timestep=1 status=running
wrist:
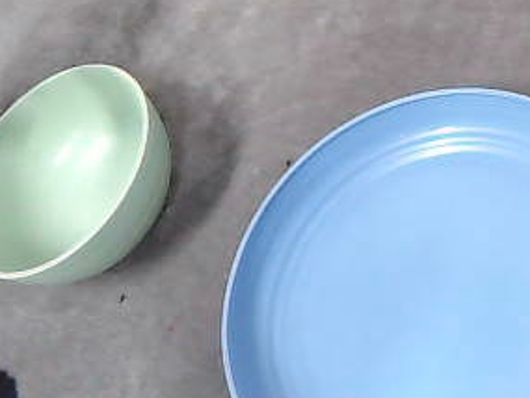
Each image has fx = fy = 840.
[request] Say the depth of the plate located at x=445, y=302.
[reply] Judging by eye, the plate located at x=445, y=302 is 37.2 centimeters from the camera.
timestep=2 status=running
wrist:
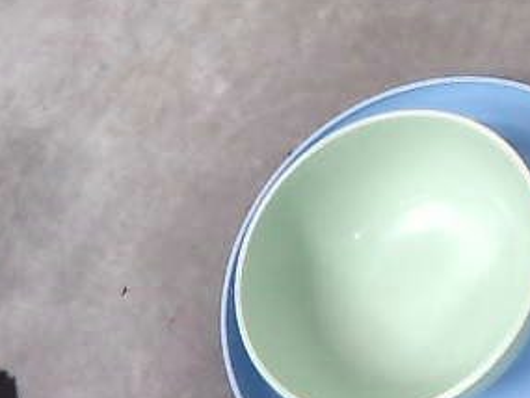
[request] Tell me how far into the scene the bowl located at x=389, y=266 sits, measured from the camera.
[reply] The camera sees the bowl located at x=389, y=266 at a depth of 39.4 centimeters.
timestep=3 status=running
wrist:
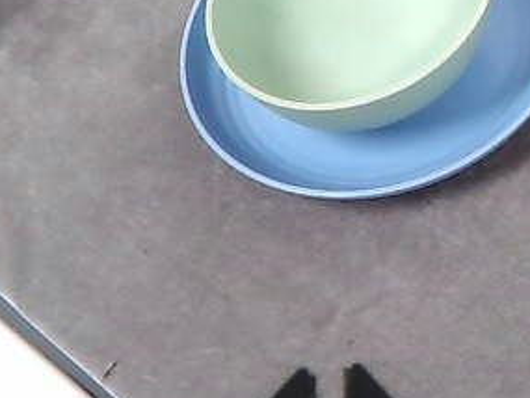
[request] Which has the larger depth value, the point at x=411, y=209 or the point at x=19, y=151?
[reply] From the camera's viewpoint, the farther of the point at x=411, y=209 and the point at x=19, y=151 is the point at x=19, y=151.
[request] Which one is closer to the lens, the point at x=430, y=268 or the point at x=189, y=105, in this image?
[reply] Comparing the point at x=430, y=268 with the point at x=189, y=105, the nearer to the camera is the point at x=430, y=268.
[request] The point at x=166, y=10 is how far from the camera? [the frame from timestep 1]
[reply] The depth of the point at x=166, y=10 is 57.8 centimeters.
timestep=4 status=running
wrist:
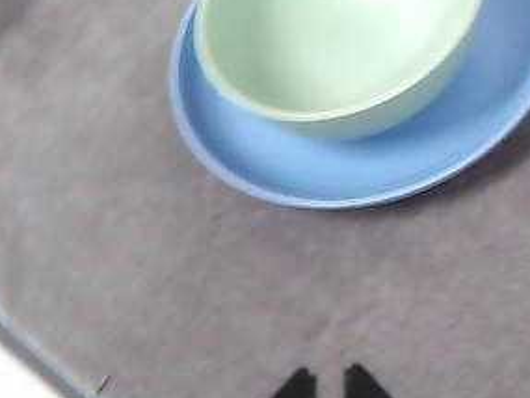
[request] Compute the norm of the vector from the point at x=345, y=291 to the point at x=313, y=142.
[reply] As the crow flies, the point at x=345, y=291 to the point at x=313, y=142 is 8.1 centimeters.
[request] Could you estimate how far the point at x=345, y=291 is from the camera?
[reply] Judging by eye, the point at x=345, y=291 is 37.2 centimeters from the camera.
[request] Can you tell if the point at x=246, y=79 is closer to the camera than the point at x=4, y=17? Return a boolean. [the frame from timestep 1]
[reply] true
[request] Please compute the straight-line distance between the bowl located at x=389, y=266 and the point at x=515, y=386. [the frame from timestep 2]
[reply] As the crow flies, the bowl located at x=389, y=266 to the point at x=515, y=386 is 8.3 centimeters.
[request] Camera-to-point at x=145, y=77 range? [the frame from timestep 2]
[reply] Along the camera's viewing axis, the point at x=145, y=77 is 55.1 centimeters out.
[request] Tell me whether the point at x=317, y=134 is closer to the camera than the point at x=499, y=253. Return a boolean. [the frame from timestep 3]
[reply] false
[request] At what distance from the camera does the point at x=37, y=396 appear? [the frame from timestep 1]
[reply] Measured from the camera, the point at x=37, y=396 is 47.3 centimeters away.
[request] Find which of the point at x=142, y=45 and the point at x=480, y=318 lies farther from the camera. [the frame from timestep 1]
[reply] For the point at x=142, y=45 versus the point at x=480, y=318, the deeper object is the point at x=142, y=45.
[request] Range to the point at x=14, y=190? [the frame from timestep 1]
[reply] In camera coordinates, the point at x=14, y=190 has a depth of 53.9 centimeters.
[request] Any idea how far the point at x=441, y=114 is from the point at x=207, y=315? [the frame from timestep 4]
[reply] The point at x=441, y=114 and the point at x=207, y=315 are 14.6 centimeters apart.
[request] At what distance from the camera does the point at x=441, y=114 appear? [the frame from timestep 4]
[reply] The estimated depth of the point at x=441, y=114 from the camera is 39.6 centimeters.
